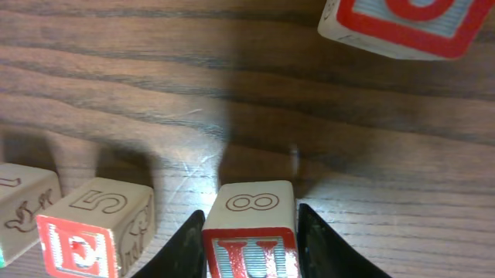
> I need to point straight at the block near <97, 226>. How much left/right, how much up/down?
left 5.1 cm, up 0.7 cm
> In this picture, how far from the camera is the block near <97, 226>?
~8.7 cm
